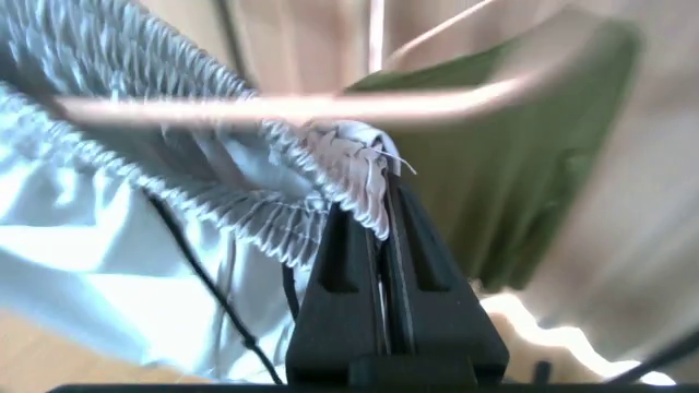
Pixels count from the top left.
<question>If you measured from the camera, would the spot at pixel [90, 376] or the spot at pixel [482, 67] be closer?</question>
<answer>That would be the spot at pixel [482, 67].</answer>
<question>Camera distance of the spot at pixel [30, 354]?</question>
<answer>Depth: 1.155 m.</answer>
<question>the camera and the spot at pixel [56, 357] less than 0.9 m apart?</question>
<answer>No.</answer>
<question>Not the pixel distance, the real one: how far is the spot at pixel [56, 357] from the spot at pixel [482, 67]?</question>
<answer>~1.498 m</answer>
